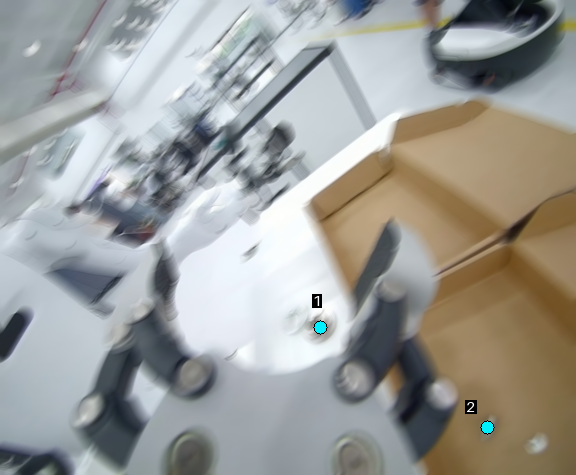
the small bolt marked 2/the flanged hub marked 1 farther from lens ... flanged hub
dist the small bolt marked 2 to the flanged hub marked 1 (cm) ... 25.2
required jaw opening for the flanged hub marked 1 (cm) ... 5.1
